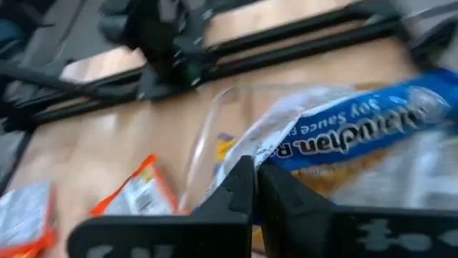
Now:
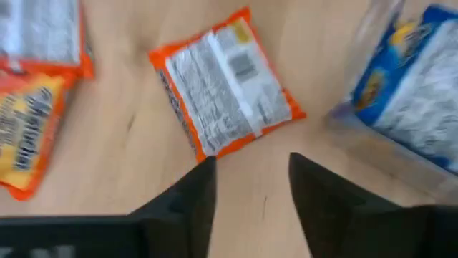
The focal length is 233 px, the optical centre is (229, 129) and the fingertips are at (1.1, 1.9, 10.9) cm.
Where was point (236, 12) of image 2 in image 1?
[144, 161]
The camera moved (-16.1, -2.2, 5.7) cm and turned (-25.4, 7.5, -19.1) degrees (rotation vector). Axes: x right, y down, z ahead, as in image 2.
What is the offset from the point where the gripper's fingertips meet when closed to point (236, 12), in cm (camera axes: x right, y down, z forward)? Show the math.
Same point in image 1: (144, 161)
Lens distortion: small
Corrected for the turn = (144, 161) rotated by (25.4, -7.5, 19.1) degrees = (112, 15)
Parallax in x = 112 - 236 = -124 px
Pixels from centre = 112 - 229 = -117 px
Depth = (focal length * move right - pixels from centre * move ahead) / parallax = (233 * (-16.1) - (-117) * 5.7) / (-124) = (-3751.3 - (-666.9)) / (-124) = -3084.4 / (-124) = 24.9 cm
Right of the camera ~ 0.8 cm
Down from the camera ~ -12.7 cm
Offset = (right, down, depth) - fingertips = (0.8, -12.7, 24.9) - (1.1, 1.9, 10.9) = (-0.3, -14.6, 14.0) cm
Between the fingers? no
